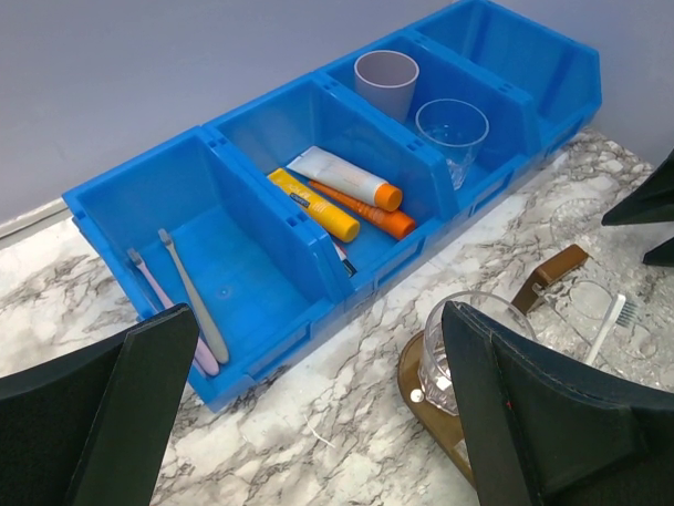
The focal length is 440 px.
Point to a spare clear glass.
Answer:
(452, 131)

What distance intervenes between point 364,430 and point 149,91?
1.547ft

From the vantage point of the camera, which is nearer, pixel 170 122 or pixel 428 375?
pixel 428 375

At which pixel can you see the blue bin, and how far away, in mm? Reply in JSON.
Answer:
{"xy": [258, 225], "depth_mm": 456}

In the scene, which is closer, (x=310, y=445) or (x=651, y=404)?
(x=651, y=404)

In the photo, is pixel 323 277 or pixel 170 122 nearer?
pixel 323 277

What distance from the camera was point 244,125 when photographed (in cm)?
49.0

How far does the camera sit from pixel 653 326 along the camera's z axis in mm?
451

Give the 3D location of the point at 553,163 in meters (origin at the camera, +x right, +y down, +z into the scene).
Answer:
(0.296, -0.122, 0.588)

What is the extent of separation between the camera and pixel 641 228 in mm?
524

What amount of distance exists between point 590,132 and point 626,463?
0.689m

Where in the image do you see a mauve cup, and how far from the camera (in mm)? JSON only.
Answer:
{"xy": [385, 81], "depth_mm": 563}

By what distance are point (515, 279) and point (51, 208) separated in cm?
57.4

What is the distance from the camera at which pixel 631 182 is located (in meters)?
0.569

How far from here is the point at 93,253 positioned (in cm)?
50.7

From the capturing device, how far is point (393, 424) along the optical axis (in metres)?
0.396

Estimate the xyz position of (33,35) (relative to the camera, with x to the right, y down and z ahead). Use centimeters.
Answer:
(-30.4, -21.8, 43.6)

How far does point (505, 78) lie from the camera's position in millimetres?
651

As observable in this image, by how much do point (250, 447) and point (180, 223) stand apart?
0.885ft

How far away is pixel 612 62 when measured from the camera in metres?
0.609
